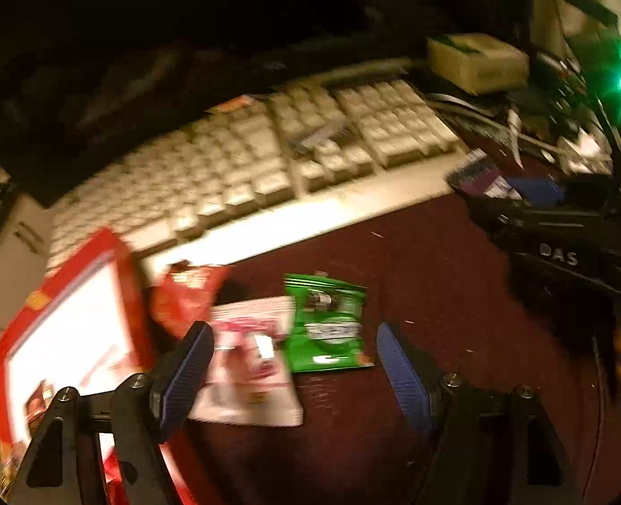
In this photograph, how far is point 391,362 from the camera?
0.096 m

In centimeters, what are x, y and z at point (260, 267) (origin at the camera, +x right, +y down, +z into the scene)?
(-3.5, 1.1, 19.2)

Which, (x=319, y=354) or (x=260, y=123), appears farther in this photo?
(x=260, y=123)

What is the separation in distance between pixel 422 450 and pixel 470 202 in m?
0.167

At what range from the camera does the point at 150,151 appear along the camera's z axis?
0.815 feet

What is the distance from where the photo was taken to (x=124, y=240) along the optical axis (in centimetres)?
20.5

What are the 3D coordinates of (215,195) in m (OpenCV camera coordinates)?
(-0.076, -0.046, 0.211)

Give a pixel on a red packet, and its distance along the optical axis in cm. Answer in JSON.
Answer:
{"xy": [187, 293], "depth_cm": 16.9}

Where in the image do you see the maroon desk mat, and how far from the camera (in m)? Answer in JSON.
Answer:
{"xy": [442, 271], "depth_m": 0.164}

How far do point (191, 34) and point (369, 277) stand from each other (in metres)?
0.250

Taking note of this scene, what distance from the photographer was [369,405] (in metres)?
0.131

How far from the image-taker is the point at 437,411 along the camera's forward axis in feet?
0.208

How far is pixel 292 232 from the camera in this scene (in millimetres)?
201

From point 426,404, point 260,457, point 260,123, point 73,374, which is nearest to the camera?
point 426,404

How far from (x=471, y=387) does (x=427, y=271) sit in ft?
0.348

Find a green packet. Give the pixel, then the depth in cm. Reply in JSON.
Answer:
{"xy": [328, 323], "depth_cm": 14.9}

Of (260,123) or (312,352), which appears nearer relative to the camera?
(312,352)

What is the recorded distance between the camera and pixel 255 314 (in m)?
0.155

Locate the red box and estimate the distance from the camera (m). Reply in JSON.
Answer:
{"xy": [71, 316], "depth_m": 0.175}

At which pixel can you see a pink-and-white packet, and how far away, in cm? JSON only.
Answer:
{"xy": [252, 361], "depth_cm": 13.7}

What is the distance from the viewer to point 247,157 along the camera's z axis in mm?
224

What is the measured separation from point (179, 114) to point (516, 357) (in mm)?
347
